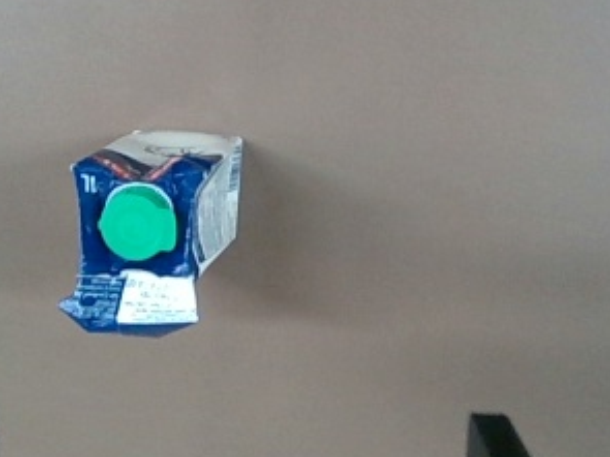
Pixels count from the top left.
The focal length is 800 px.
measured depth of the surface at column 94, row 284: 35.7 centimetres
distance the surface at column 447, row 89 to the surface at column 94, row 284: 28.3 centimetres
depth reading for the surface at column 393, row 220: 54.9 centimetres
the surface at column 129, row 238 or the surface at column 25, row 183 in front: The surface at column 129, row 238
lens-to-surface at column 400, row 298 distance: 56.0 centimetres
